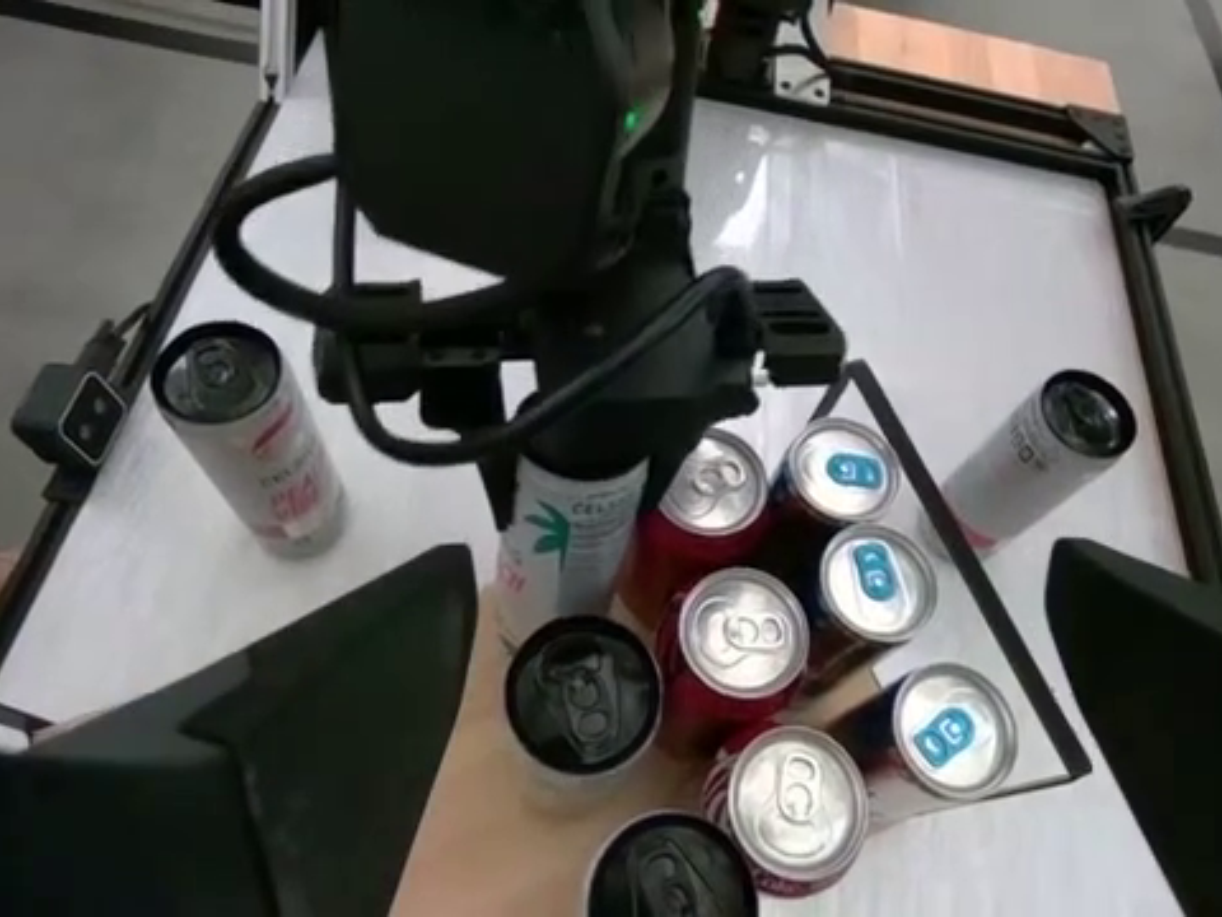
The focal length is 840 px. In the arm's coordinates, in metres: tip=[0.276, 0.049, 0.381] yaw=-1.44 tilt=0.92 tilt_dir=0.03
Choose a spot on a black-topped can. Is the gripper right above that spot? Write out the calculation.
Black-topped can: at (579, 678)
Spot straight below the gripper: (633, 819)
Offset right in the picture: about -0.020 m
Offset up in the picture: about 0.044 m
Picture right, in the arm's axes = (cos(yaw), sin(yaw)) = (cos(-1.44), sin(-1.44)) = (0.130, -0.991)
Picture up, in the arm's axes = (-sin(yaw), cos(yaw)) = (0.991, 0.130)
Move = offset right * picture right + offset up * picture up = -0.020 * (0.130, -0.991) + 0.044 * (0.991, 0.130) = (0.041, 0.026) m
Target = tip + move = (0.276, 0.049) + (0.041, 0.026) = (0.317, 0.075) m
Length of the move = sqrt(0.041^2 + 0.026^2) = 0.049 m
Lined up (within 0.02 m)? 0.049 >= 0.02, so no
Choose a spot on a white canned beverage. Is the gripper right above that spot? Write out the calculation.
White canned beverage: at (230, 396)
Spot straight below the gripper: (633, 819)
Offset right in the picture: about -0.182 m
Offset up in the picture: about 0.171 m
Picture right, in the arm's axes = (cos(yaw), sin(yaw)) = (cos(-1.44), sin(-1.44)) = (0.130, -0.991)
Picture up, in the arm's axes = (-sin(yaw), cos(yaw)) = (0.991, 0.130)
Move = offset right * picture right + offset up * picture up = -0.182 * (0.130, -0.991) + 0.171 * (0.991, 0.130) = (0.146, 0.203) m
Target = tip + move = (0.276, 0.049) + (0.146, 0.203) = (0.422, 0.252) m
Length of the move = sqrt(0.146^2 + 0.203^2) = 0.250 m
Lined up (within 0.02 m)? 0.250 >= 0.02, so no
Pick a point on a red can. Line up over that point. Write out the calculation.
Red can: at (731, 635)
Spot straight below the gripper: (633, 819)
Offset right in the picture: about 0.039 m
Offset up in the picture: about 0.074 m
Picture right, in the arm's axes = (cos(yaw), sin(yaw)) = (cos(-1.44), sin(-1.44)) = (0.130, -0.991)
Picture up, in the arm's axes = (-sin(yaw), cos(yaw)) = (0.991, 0.130)
Move = offset right * picture right + offset up * picture up = 0.039 * (0.130, -0.991) + 0.074 * (0.991, 0.130) = (0.078, -0.029) m
Target = tip + move = (0.276, 0.049) + (0.078, -0.029) = (0.354, 0.020) m
Length of the move = sqrt(0.078^2 + (-0.029)^2) = 0.083 m
Already lined up (within 0.02 m)? 0.083 >= 0.02, so no
